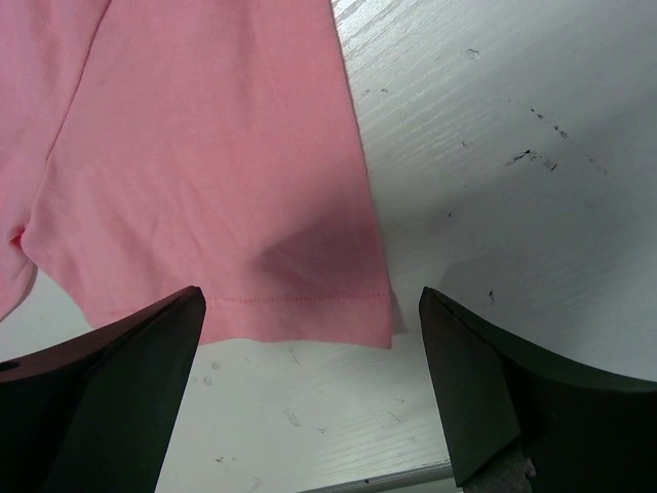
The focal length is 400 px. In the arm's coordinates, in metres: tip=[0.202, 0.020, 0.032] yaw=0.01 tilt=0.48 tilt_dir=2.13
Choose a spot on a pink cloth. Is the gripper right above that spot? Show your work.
Pink cloth: pixel (181, 149)
Spot straight below the gripper: (329, 266)
Gap right in the image ~ -0.062 m
Gap up in the image ~ 0.046 m
Image right, in the arm's axes = (cos(yaw), sin(yaw)) = (cos(0.01), sin(0.01)) = (1.000, 0.010)
Image up, in the arm's axes = (-sin(yaw), cos(yaw)) = (-0.010, 1.000)
Move = gap right * image right + gap up * image up = -0.062 * (1.000, 0.010) + 0.046 * (-0.010, 1.000) = (-0.062, 0.045) m
New position = tip + move = (0.202, 0.020) + (-0.062, 0.045) = (0.140, 0.065) m
Length of the move = sqrt((-0.062)**2 + 0.045**2) = 0.077 m
Lined up (within 0.02 m)? 0.077 >= 0.02, so no
